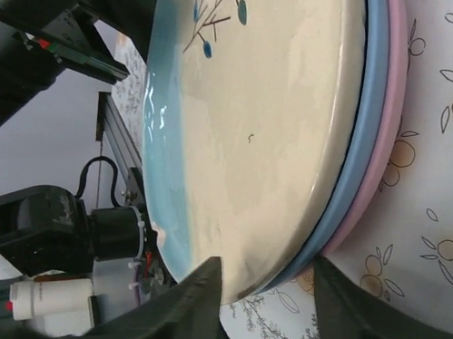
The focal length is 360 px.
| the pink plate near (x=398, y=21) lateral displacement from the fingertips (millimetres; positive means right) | 40 |
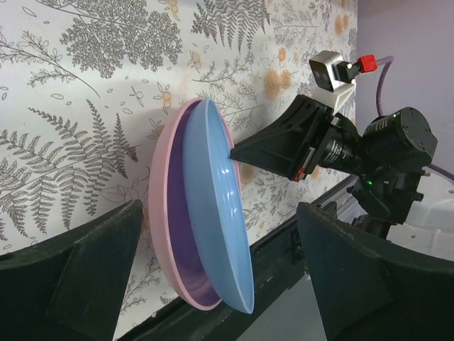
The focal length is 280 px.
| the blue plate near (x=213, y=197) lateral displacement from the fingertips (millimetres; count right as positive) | -3 |
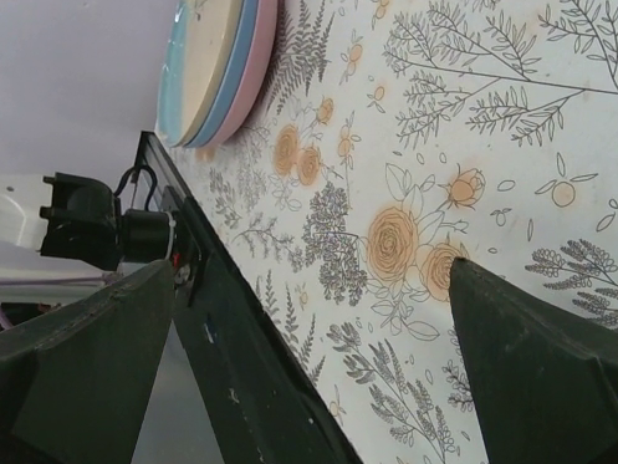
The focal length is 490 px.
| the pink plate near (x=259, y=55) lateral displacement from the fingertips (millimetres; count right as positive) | -46 |
